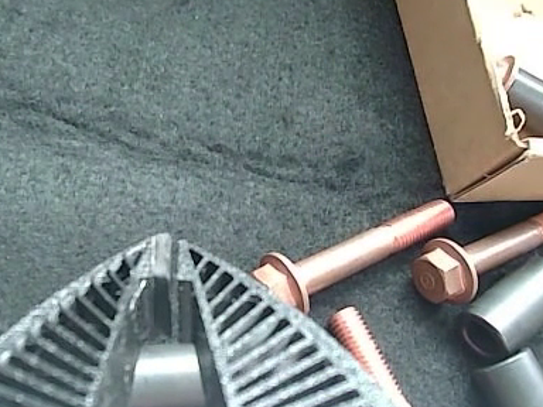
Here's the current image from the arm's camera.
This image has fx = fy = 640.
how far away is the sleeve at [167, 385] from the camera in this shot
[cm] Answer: It's about 14.0 cm away.
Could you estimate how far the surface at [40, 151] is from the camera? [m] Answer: Estimated at 0.168 m.
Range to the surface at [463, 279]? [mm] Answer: Maybe 180 mm.
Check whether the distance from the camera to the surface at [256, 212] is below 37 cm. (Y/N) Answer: Y
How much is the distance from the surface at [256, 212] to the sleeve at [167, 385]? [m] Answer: That's roughly 0.059 m.
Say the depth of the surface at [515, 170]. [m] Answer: The camera is 0.186 m from the surface at [515, 170].
